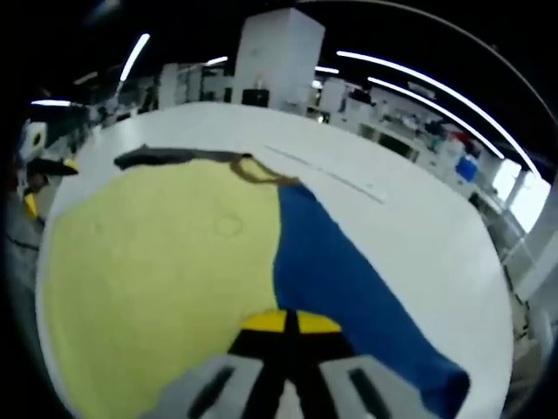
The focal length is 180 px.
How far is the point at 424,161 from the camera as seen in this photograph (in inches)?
60.52

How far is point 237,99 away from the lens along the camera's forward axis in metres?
2.457

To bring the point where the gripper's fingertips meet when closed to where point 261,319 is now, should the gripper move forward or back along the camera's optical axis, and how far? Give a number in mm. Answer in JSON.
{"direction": "back", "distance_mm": 32}

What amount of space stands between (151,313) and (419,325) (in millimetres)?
247

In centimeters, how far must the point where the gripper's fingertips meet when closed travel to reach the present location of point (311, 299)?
1.8

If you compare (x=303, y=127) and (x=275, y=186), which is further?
(x=303, y=127)

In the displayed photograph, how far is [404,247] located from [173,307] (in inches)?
10.93

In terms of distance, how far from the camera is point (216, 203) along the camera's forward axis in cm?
21.6

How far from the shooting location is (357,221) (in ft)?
0.797

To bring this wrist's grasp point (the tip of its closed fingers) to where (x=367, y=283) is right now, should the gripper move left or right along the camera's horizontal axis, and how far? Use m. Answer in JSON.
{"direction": "right", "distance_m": 0.068}

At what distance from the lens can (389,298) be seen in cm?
15.2

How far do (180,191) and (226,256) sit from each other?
137 millimetres

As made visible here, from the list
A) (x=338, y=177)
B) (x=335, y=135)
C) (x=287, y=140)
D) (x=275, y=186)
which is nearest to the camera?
(x=275, y=186)

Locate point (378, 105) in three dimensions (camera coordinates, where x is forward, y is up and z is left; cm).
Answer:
(425.1, 376.3, -285.2)

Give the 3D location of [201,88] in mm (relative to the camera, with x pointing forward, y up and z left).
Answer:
(3926, 4168, 2583)

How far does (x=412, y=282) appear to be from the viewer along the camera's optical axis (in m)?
0.173

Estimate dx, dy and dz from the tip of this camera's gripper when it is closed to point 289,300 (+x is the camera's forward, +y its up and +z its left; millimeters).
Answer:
(11, -5, 10)

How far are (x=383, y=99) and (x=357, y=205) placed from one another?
6431mm

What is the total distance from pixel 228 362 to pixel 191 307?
3.30 inches

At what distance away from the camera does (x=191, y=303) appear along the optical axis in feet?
0.395

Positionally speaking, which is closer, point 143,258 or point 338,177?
point 143,258

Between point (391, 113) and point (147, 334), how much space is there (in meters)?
6.538

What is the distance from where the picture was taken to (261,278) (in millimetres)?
147

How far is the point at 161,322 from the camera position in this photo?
0.101 m

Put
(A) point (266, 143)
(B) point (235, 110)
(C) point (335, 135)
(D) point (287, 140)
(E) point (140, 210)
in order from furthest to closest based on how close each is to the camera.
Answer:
(B) point (235, 110) > (C) point (335, 135) > (D) point (287, 140) > (A) point (266, 143) > (E) point (140, 210)

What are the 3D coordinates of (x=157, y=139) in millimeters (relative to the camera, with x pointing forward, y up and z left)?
(409, 266, 397)

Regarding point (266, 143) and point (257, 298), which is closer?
point (257, 298)
